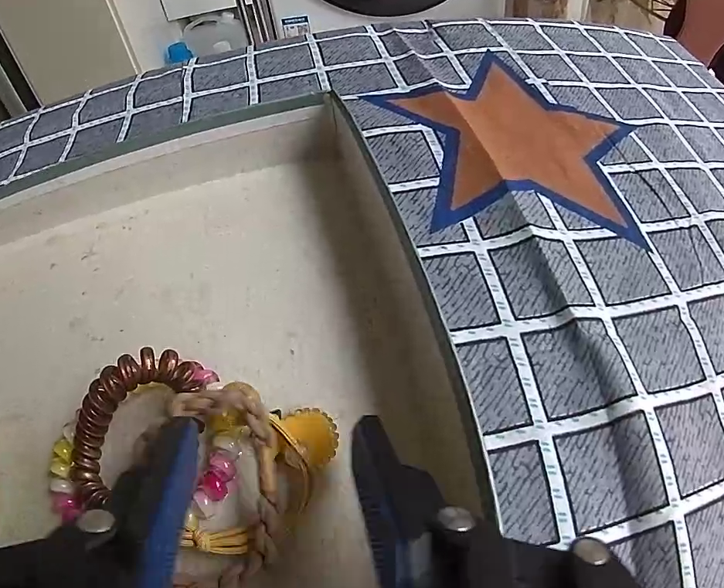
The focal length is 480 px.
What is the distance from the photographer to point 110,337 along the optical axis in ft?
0.553

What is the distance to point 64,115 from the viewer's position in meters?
0.278

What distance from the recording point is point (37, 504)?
0.128 meters

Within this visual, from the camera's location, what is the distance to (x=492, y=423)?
14.7 centimetres

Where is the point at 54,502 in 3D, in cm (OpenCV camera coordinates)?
(-10.2, 7.2, 12.6)

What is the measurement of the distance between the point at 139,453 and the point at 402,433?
0.085 m

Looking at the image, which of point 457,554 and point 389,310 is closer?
point 457,554

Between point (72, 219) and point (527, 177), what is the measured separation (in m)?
0.227

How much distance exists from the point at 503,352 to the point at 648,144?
17.4 centimetres

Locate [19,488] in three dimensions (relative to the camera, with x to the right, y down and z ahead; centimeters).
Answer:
(-12.3, 7.2, 13.0)

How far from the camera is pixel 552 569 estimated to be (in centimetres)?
7.1

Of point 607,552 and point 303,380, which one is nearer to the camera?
point 607,552

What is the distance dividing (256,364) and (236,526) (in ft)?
0.188

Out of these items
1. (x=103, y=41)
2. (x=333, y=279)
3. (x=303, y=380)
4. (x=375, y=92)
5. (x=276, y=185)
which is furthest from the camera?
(x=103, y=41)

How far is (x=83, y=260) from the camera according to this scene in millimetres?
193

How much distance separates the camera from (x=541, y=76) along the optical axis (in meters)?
0.264

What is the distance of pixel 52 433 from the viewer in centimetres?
14.4
